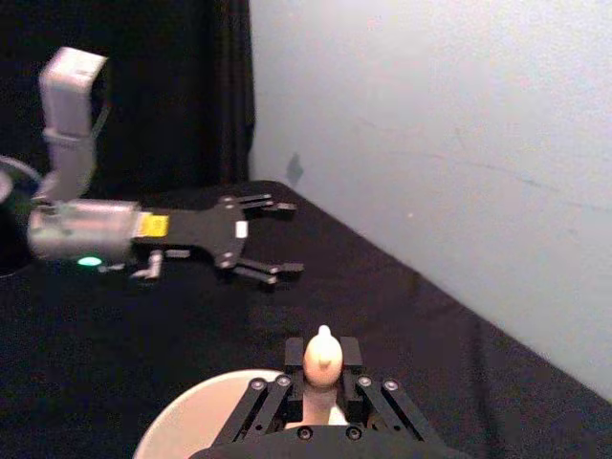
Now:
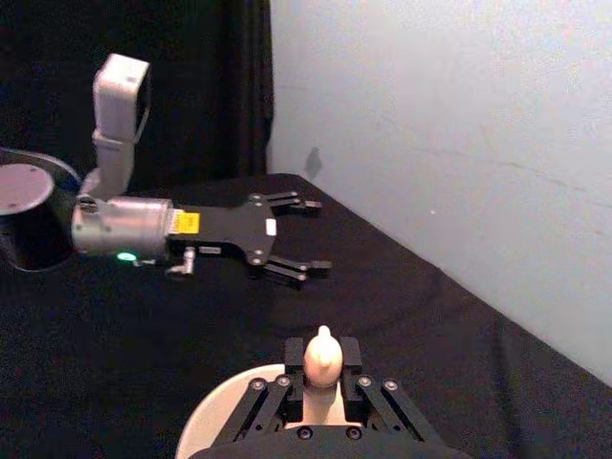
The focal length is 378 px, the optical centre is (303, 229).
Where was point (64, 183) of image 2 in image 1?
[22, 184]
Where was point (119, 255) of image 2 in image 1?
[81, 260]
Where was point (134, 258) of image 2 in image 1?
[97, 263]
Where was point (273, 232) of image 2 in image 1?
[243, 235]
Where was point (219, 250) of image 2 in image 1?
[187, 253]
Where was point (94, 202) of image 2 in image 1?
[52, 204]
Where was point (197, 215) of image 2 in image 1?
[164, 218]
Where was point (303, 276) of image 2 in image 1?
[274, 279]
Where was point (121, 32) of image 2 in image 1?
[98, 37]
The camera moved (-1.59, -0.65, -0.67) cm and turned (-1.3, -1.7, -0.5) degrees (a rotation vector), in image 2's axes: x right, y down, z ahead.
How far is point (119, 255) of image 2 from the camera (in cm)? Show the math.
Same point in image 1: (81, 260)
Lens distortion: small
Corrected for the turn = (81, 260) rotated by (1.3, 1.7, 0.5) degrees = (96, 249)
Disparity in x = 96 - 119 = -23 px
Pixels from centre = 96 - 303 = -207 px
Depth = (focal length * move right - pixels from centre * move ahead) / disparity = (378 * (-1.59) - (-207) * (-0.67)) / (-23) = (-601.02 - 138.69) / (-23) = -739.71 / (-23) = 32.2 cm
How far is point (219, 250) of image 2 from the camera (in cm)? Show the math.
Same point in image 1: (187, 253)
Lens distortion: small
Corrected for the turn = (187, 253) rotated by (1.3, 1.7, 0.5) degrees = (199, 243)
Disparity in x = 199 - 219 = -20 px
Pixels from centre = 199 - 303 = -104 px
Depth = (focal length * move right - pixels from centre * move ahead) / disparity = (378 * (-1.59) - (-104) * (-0.67)) / (-20) = (-601.02 - 69.68) / (-20) = -670.7 / (-20) = 33.5 cm
